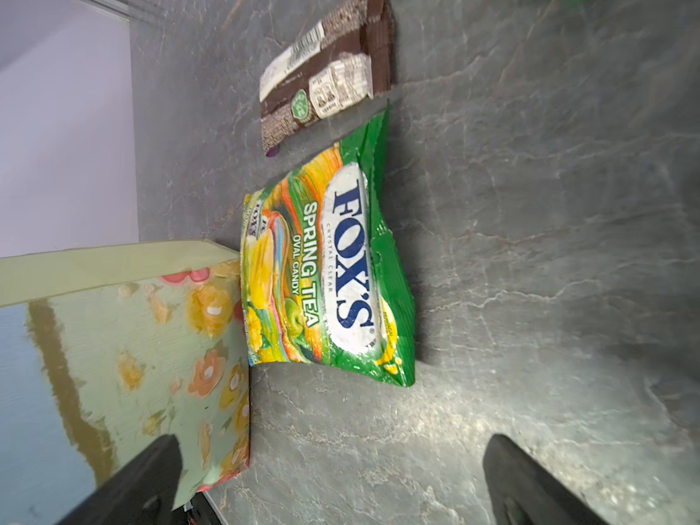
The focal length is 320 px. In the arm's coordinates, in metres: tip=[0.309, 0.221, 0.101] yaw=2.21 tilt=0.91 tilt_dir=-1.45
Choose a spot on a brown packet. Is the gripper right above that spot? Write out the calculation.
Brown packet: at (331, 71)
Going straight down, the gripper lands at: (462, 375)
Offset right in the picture ≈ -0.070 m
Offset up in the picture ≈ 0.151 m
Picture right, in the arm's axes = (cos(yaw), sin(yaw)) = (cos(2.21), sin(2.21)) = (-0.597, 0.803)
Picture up, in the arm's axes = (-sin(yaw), cos(yaw)) = (-0.803, -0.597)
Move = offset right × picture right + offset up × picture up = -0.070 × (-0.597, 0.803) + 0.151 × (-0.803, -0.597) = (-0.079, -0.146) m
Goal = tip + move = (0.309, 0.221) + (-0.079, -0.146) = (0.230, 0.075) m
Distance to move = √((-0.079)² + (-0.146)²) = 0.166 m
Lined up (within 0.02 m)? 0.166 ≥ 0.02, so no
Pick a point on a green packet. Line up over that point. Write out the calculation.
Green packet: at (328, 302)
Going straight down, the gripper lands at: (462, 375)
Offset right in the picture ≈ -0.063 m
Offset up in the picture ≈ 0.028 m
Picture right, in the arm's axes = (cos(yaw), sin(yaw)) = (cos(2.21), sin(2.21)) = (-0.597, 0.803)
Picture up, in the arm's axes = (-sin(yaw), cos(yaw)) = (-0.803, -0.597)
Move = offset right × picture right + offset up × picture up = -0.063 × (-0.597, 0.803) + 0.028 × (-0.803, -0.597) = (0.015, -0.067) m
Goal = tip + move = (0.309, 0.221) + (0.015, -0.067) = (0.324, 0.154) m
Distance to move = √(0.015² + (-0.067)²) = 0.069 m
Already lined up (within 0.02 m)? 0.069 ≥ 0.02, so no
